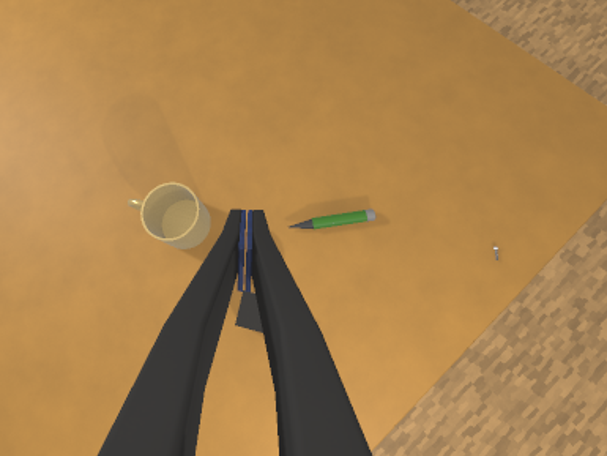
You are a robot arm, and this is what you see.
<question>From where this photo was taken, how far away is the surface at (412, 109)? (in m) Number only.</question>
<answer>0.604</answer>
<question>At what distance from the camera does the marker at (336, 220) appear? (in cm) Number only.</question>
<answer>54.7</answer>
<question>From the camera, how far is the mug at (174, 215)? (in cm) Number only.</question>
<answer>54.2</answer>
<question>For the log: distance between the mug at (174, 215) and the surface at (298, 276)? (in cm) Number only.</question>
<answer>21.0</answer>
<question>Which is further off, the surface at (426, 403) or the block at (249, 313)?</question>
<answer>surface at (426, 403)</answer>
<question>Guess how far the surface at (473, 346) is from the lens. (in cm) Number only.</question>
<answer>122.6</answer>
